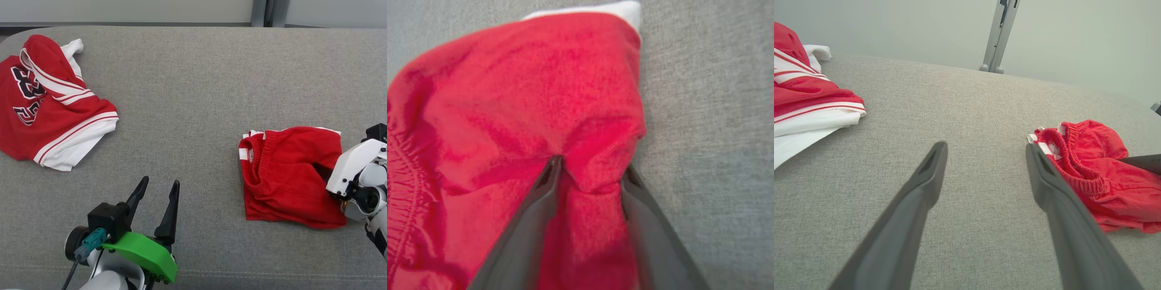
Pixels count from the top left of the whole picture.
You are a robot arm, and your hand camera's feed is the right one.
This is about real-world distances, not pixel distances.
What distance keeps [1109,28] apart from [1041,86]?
58.5cm

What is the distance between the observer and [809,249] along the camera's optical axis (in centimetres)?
16.7

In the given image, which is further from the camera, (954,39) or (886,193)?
(954,39)

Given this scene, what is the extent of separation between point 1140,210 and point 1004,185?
0.150m

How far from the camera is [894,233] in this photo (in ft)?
0.208

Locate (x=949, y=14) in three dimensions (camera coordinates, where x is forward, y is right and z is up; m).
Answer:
(0.672, -0.061, 0.458)

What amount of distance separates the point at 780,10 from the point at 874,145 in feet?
2.396

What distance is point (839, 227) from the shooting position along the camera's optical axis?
0.181m

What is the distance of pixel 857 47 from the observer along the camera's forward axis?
0.714 m

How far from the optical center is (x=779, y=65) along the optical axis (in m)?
0.233

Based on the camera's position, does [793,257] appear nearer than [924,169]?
No

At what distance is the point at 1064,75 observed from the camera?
880 mm

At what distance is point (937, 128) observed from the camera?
0.280 meters

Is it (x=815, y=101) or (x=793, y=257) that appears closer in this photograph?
(x=793, y=257)

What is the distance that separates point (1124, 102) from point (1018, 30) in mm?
464

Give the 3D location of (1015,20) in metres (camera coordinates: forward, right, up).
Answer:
(0.712, 0.180, 0.470)

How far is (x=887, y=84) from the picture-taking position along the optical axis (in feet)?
1.102
